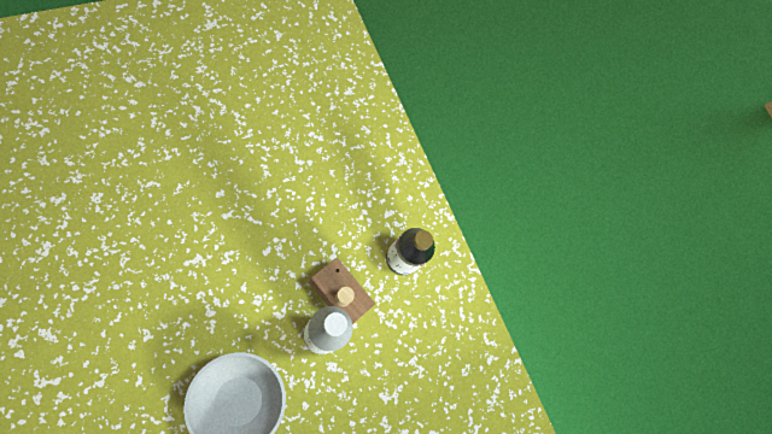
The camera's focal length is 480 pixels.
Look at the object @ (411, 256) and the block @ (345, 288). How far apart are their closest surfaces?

73 millimeters

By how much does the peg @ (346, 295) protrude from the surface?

38 millimeters

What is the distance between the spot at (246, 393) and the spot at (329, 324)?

244 millimeters

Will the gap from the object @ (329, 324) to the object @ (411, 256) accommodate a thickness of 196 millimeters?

no

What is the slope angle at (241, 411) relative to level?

0 degrees

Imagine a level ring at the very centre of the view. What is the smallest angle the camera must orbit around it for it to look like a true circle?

22 degrees

